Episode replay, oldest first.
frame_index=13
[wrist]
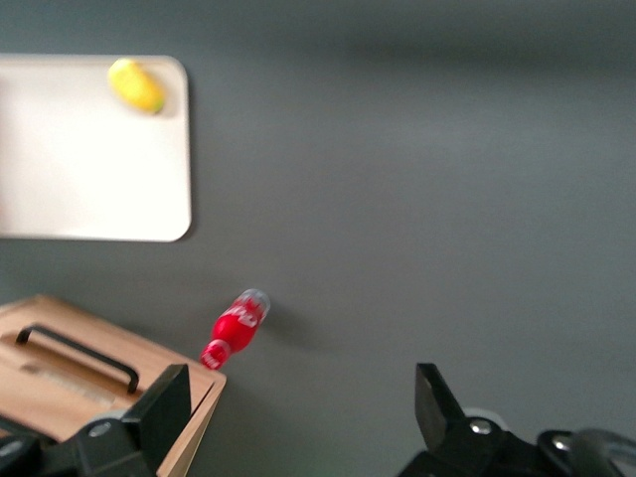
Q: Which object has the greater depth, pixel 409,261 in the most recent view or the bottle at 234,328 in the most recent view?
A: pixel 409,261 in the most recent view
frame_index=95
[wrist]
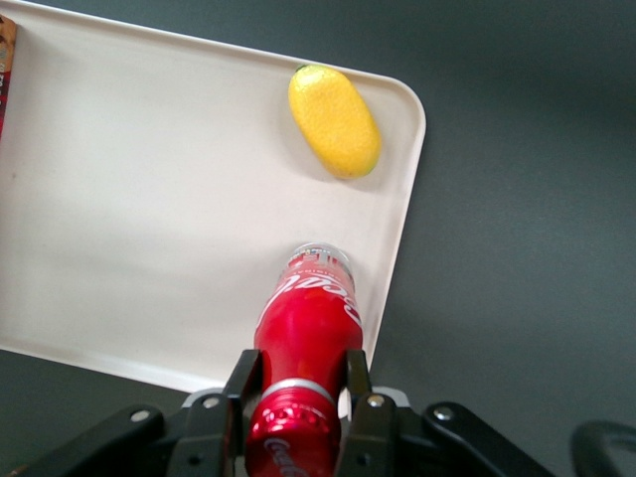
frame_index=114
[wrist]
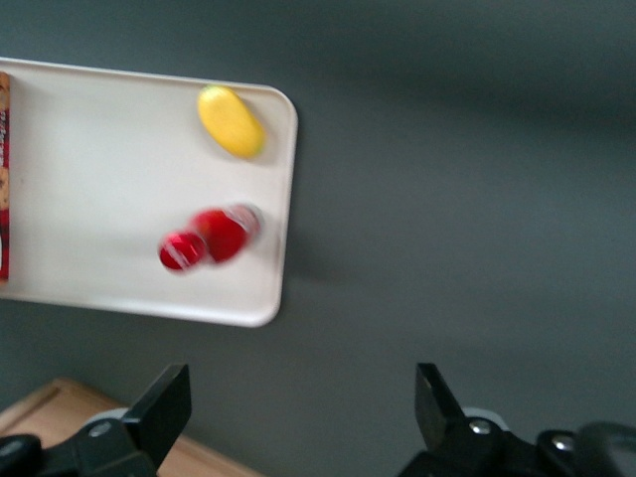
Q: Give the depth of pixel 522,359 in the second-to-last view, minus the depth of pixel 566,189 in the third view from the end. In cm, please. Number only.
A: -25.4
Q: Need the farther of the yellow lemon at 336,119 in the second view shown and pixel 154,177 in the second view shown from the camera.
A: pixel 154,177 in the second view shown
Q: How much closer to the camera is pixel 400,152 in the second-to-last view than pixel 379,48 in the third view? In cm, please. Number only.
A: 12.0
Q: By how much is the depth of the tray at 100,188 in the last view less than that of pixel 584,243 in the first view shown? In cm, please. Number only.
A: 13.5
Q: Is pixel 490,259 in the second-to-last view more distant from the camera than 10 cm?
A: Yes.
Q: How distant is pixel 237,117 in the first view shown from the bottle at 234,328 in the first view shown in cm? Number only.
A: 30.5
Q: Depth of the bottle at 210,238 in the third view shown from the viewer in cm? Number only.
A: 30.4
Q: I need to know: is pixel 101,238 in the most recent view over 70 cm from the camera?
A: No.
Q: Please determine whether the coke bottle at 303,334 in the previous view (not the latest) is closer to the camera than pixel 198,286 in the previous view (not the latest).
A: Yes.
